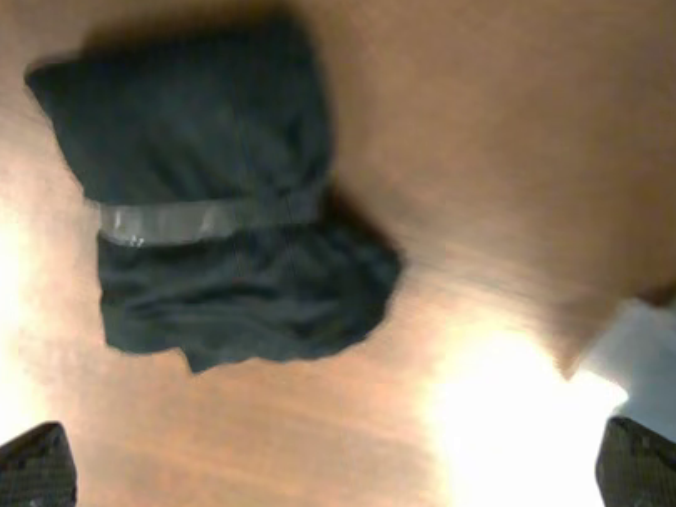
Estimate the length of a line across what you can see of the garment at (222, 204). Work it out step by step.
True span: about 14.6 cm
Edge pixels: (171, 39), (271, 359)
Span in the image = sqrt((271 - 171)^2 + (359 - 39)^2) = 335 px
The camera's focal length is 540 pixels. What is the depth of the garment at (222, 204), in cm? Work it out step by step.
Distance = focal length * true span / span in the image = 540 * 14.6 / 335 = 23.5 cm
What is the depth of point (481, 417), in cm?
31.9
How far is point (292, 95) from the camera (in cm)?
22.3
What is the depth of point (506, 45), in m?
0.23
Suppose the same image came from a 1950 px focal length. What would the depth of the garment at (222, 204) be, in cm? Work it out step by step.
Distance = focal length * true span / span in the image = 1950 * 14.6 / 335 = 85.0 cm
